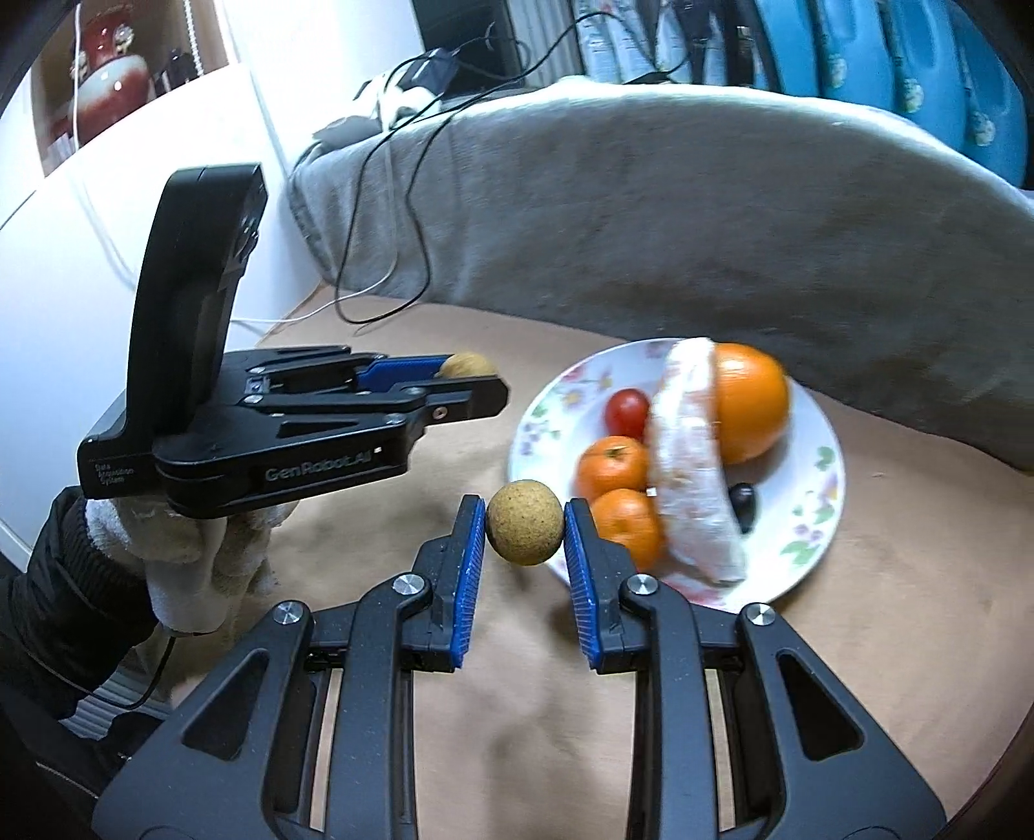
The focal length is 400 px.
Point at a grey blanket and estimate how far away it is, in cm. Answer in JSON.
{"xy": [820, 234], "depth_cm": 15.9}
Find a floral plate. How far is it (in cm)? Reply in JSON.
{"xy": [799, 479], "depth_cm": 16.9}
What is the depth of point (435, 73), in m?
0.311
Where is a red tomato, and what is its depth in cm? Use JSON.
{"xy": [626, 409], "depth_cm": 21.7}
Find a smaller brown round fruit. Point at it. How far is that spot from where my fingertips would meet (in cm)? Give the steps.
Where the fingertips would meet: at (522, 517), depth ≈ 12.9 cm
Smaller brown round fruit: at (525, 514), depth ≈ 12.2 cm
Forward = object depth − fingertip depth = 12.2 − 12.9 = -0.7 cm
Right of the fingertips ≈ 0.1 cm
Down from the fingertips ≈ -0.3 cm
Straight-line distance = √(forward² + right² + down²) = √((-0.7)² + 0.1² + (-0.3)²) = 0.8 cm
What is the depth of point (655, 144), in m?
0.182
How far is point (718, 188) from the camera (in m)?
0.180
